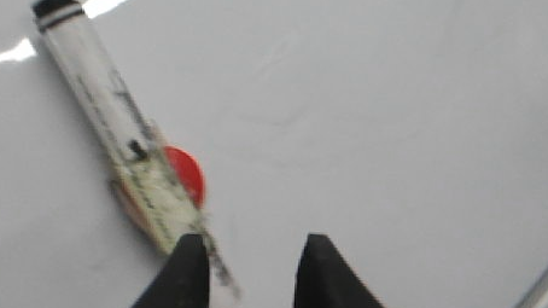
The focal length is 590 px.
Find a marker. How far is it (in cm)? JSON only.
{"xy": [149, 189], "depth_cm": 18.6}
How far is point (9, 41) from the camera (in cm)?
18.6
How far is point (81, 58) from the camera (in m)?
0.182
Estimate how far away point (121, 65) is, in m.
0.203
